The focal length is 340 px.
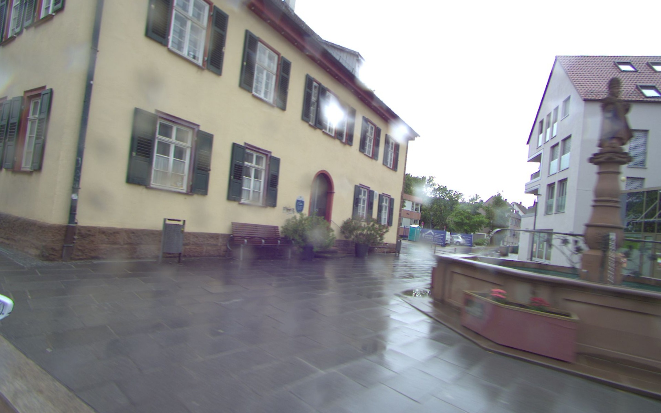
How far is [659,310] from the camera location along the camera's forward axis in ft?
13.7

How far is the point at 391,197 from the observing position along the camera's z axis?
19.2 meters

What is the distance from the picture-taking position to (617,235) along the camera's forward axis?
643cm

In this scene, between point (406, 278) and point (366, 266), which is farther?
point (366, 266)

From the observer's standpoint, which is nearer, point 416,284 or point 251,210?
point 416,284

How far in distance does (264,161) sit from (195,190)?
275cm

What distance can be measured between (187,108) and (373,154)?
1029cm

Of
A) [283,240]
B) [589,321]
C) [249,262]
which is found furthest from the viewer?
[283,240]

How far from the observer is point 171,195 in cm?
796

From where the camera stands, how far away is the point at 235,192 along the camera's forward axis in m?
9.49

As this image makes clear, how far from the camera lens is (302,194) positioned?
12.2 meters

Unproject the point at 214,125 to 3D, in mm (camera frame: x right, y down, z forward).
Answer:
(-3063, -2286, 8904)

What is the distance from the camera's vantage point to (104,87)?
21.8 feet

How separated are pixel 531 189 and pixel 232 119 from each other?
29.2m

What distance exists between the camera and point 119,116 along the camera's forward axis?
6.93m

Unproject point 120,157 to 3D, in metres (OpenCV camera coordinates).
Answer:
(-4.34, -1.16, 6.98)

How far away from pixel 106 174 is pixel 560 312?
321 inches

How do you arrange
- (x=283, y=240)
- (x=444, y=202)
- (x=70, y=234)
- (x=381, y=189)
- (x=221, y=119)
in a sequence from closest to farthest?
1. (x=70, y=234)
2. (x=221, y=119)
3. (x=283, y=240)
4. (x=381, y=189)
5. (x=444, y=202)

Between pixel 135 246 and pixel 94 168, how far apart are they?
1.72 metres

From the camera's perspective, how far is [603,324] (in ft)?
14.5

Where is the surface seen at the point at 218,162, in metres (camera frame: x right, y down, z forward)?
(-3.03, -1.37, 9.04)

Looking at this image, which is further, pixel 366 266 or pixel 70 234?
pixel 366 266

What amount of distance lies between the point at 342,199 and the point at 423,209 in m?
63.6
